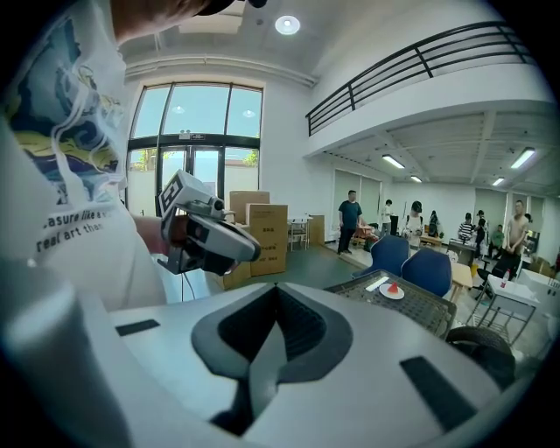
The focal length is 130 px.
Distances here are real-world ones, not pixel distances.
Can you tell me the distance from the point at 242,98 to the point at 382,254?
14.875ft

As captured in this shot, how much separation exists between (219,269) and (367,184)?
6000 mm

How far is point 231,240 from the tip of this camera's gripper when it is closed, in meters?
0.07

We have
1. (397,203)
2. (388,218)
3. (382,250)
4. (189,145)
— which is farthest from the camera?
(397,203)

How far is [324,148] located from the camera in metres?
2.73

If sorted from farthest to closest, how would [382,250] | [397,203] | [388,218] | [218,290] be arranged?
[397,203], [388,218], [218,290], [382,250]

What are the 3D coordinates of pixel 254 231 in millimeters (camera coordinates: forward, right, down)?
(1782, -339, 166)

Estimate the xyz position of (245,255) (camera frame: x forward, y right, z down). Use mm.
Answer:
(152, -40, 43)

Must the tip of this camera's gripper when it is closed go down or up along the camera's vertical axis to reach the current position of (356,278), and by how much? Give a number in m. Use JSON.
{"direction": "down", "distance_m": 0.338}

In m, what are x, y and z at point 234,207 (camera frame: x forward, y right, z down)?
(2.214, -0.777, -0.199)

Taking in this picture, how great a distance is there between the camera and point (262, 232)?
1.82 meters

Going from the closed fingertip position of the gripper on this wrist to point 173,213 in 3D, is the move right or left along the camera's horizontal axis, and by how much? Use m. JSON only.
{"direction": "left", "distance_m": 0.134}

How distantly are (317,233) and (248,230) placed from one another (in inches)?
103.48

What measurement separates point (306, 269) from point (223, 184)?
2679 mm

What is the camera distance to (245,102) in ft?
9.34

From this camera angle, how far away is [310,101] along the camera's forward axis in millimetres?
3220

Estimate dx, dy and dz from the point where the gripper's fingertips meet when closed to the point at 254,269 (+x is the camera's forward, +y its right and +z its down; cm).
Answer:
(174.1, -35.6, 67.7)

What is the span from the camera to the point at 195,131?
2553mm

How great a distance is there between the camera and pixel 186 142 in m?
2.52

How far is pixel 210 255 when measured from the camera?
183 millimetres

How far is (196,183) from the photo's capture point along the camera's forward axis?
19.1 centimetres

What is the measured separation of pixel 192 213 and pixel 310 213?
12.560ft

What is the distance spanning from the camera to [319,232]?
3.88 metres

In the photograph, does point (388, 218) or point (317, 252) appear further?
point (388, 218)

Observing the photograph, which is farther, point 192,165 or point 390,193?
point 390,193

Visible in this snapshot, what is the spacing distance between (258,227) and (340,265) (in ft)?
6.01
